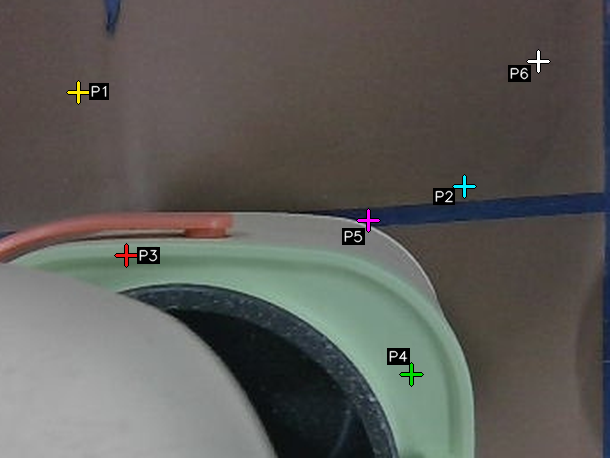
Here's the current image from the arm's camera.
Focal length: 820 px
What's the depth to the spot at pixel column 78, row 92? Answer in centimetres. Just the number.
43
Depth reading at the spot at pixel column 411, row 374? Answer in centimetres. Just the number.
26
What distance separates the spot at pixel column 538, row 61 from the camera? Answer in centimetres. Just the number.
40
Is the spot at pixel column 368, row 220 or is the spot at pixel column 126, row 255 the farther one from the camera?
spot at pixel column 368, row 220
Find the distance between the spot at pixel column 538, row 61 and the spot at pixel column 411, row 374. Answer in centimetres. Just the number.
21
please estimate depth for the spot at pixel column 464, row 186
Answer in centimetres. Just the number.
41
